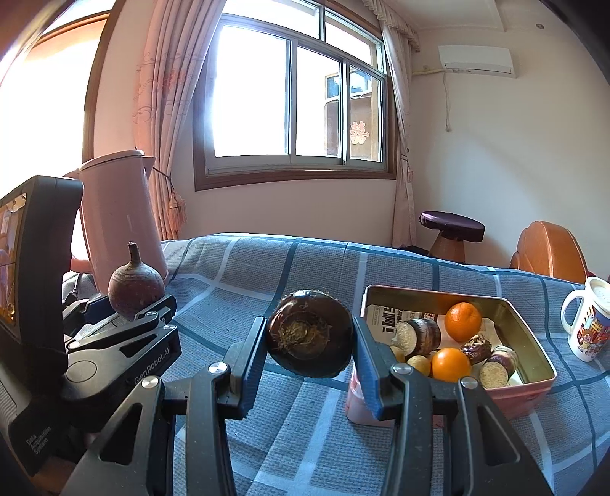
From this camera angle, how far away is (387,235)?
228.2 cm

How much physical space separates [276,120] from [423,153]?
1676 mm

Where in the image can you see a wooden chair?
(549,252)

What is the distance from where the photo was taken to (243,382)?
73 millimetres

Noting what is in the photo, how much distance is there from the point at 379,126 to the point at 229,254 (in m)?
2.143

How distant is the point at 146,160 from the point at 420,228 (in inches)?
99.93

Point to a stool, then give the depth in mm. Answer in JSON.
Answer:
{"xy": [451, 233], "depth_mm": 1633}

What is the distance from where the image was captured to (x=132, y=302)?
0.450 ft

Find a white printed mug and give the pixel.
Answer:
(589, 321)

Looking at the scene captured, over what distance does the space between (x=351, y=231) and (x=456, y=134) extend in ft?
5.085

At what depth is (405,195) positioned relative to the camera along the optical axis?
6.949 feet

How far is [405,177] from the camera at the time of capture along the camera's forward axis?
2060 mm

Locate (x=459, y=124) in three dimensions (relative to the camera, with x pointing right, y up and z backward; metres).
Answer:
(1.523, 1.391, -1.675)

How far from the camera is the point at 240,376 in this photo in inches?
2.90

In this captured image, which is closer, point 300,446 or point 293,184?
point 300,446

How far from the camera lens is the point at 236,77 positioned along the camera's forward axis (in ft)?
3.155

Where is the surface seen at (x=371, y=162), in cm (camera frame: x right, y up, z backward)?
(56.7, 89.5, -190.2)

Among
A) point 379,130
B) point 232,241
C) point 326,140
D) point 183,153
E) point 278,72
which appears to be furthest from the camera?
point 379,130

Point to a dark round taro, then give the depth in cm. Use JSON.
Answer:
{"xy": [310, 338], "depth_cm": 10.2}

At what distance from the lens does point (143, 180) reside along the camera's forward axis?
0.913 feet

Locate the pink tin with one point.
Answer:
[511,389]
